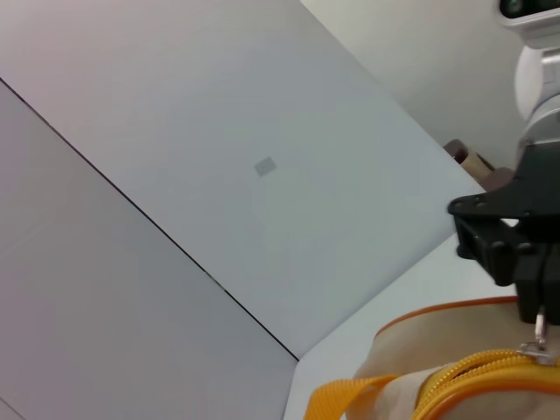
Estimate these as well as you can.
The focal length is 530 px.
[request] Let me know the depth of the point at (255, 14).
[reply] About 76.1 centimetres from the camera.
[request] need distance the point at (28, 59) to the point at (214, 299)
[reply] roughly 47.7 centimetres
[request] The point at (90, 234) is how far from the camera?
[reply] Roughly 75.1 centimetres from the viewpoint.
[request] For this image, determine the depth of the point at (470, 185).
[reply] Maybe 76.9 centimetres.
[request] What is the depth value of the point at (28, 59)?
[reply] It's roughly 84.4 centimetres from the lens.
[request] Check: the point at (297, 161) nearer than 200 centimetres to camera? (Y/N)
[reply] Y
